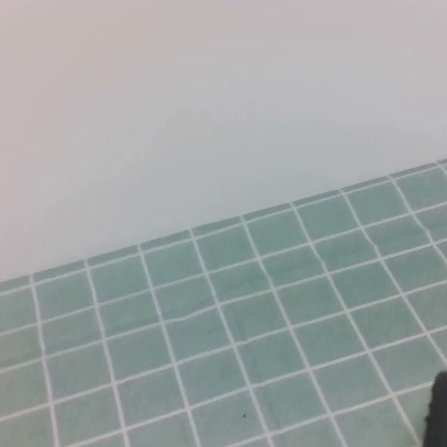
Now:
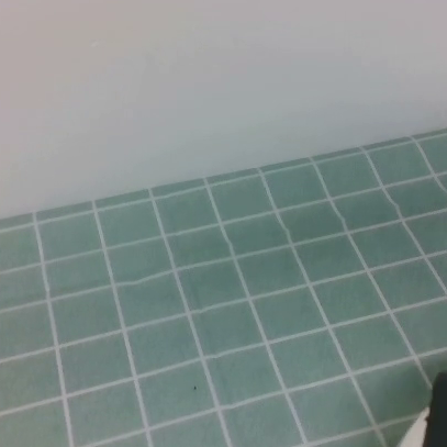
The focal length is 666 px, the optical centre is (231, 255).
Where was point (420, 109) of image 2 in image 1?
[443, 136]
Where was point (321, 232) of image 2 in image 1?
[355, 260]
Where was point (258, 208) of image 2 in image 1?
[294, 241]
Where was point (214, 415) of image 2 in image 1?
[264, 441]
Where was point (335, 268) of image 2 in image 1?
[371, 294]
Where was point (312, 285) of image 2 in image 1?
[349, 311]
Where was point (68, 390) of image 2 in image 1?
[127, 423]
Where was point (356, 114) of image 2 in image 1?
[381, 146]
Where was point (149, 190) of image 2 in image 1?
[190, 230]
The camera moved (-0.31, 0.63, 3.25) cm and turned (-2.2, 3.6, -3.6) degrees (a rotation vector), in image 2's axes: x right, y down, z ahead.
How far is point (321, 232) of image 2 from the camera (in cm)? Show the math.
In image 1: (355, 260)
Lens distortion: small
With the camera's turn undone = (355, 260) rotated by (2.2, -3.6, 3.6) degrees = (312, 241)
Shift in x = 312 − 321 = -9 px, too small to triangulate
Estimated depth ≈ 55.3 cm
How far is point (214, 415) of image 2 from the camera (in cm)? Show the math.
In image 1: (264, 441)
Lens distortion: small
With the camera's turn undone = (264, 441) rotated by (2.2, -3.6, 3.6) degrees = (211, 414)
Shift in x = 211 − 214 = -3 px, too small to triangulate
Estimated depth ≈ 45.1 cm
